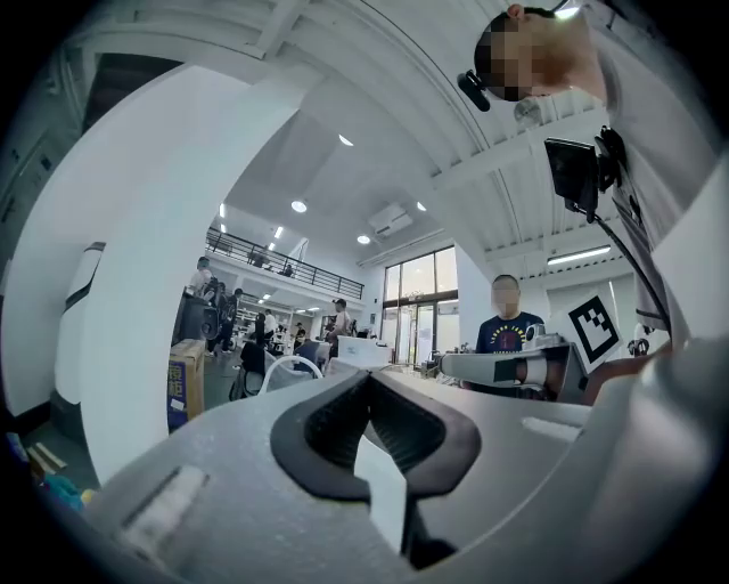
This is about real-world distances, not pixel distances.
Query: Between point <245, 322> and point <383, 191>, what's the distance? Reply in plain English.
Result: About 6.05m.
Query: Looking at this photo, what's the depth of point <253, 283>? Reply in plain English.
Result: About 5.26m from the camera.
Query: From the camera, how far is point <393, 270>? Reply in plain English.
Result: I'd estimate 7.31m.
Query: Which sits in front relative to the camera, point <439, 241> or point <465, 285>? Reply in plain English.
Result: Point <465, 285>.
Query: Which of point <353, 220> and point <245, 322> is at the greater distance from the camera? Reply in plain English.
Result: Point <353, 220> is more distant.
